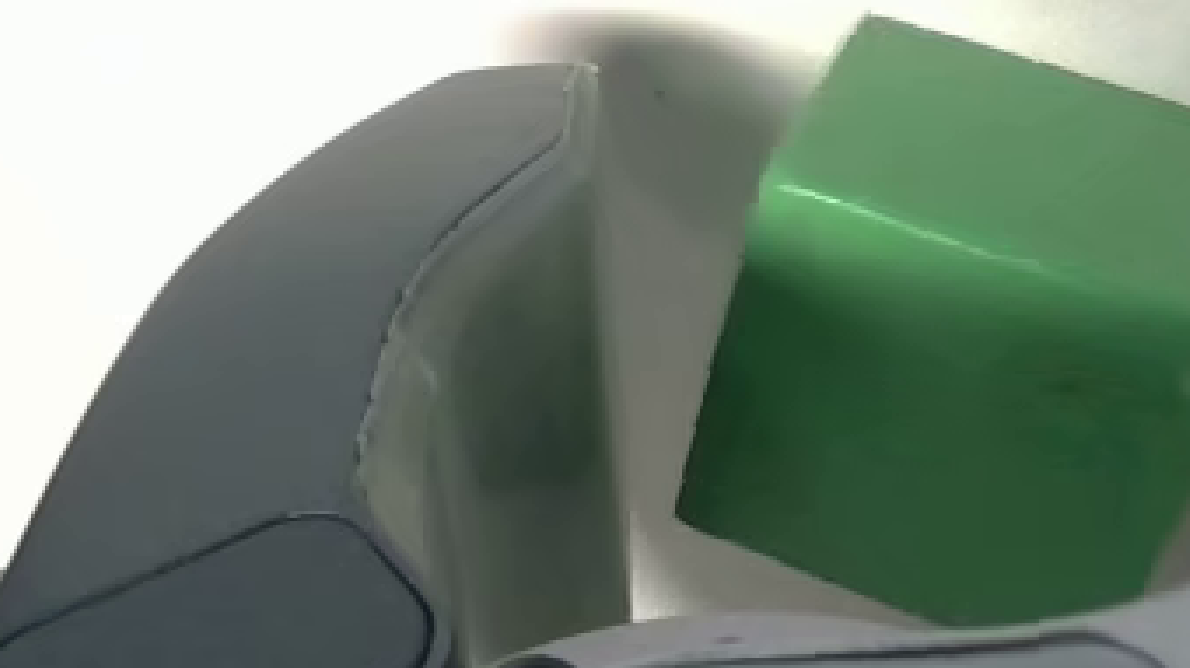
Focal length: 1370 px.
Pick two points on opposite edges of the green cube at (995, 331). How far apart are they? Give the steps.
Real span ≈ 5.3 cm
Endpoints: (912, 609), (1074, 74)
Span in the image = √((1074 − 912)² + (609 − 74)²) = 559 px
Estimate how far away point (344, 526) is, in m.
0.07
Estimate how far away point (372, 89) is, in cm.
17.3
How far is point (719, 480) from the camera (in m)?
0.12
